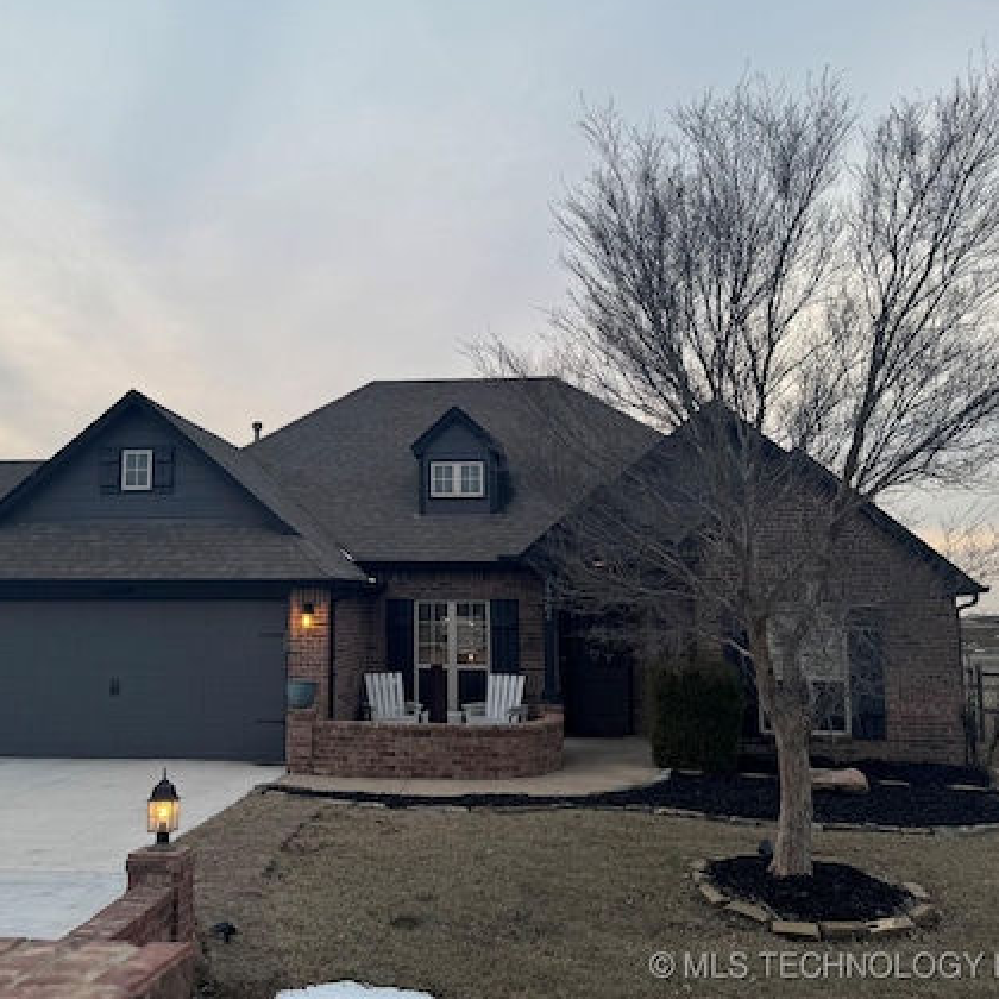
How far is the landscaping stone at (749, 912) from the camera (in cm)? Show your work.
Edges: (726, 904), (770, 917)
Real size ~ 33.4 cm
Size in the image = sqrt((770 - 726)**2 + (917 - 904)**2) = 46 px
Focal length ~ 950 px
Distance = focal length * real size / size in the image = 950 * 33.4 / 46 = 689.8 cm
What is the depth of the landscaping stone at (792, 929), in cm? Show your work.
Edges: (769, 928), (820, 932)
Real size ~ 35.5 cm
Size in the image = sqrt((820 - 769)**2 + (932 - 928)**2) = 51 px
Distance = focal length * real size / size in the image = 950 * 35.5 / 51 = 661.3 cm
